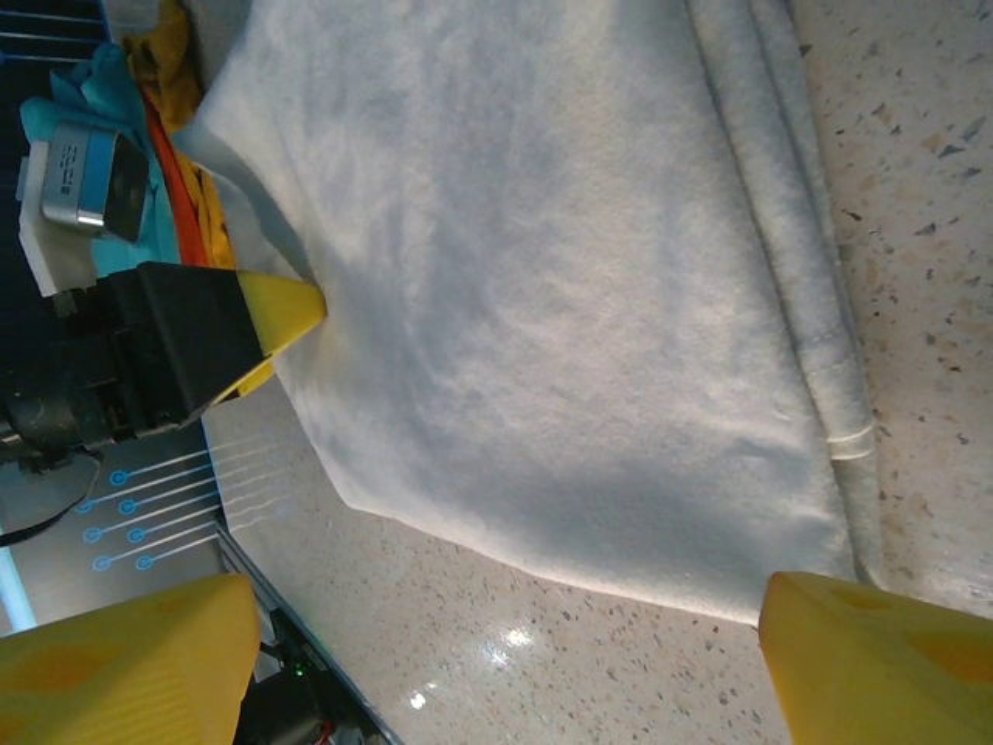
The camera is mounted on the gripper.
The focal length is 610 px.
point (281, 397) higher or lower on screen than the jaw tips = higher
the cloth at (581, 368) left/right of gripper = right
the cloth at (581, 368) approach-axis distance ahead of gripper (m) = 0.074
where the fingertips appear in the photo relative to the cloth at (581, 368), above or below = below
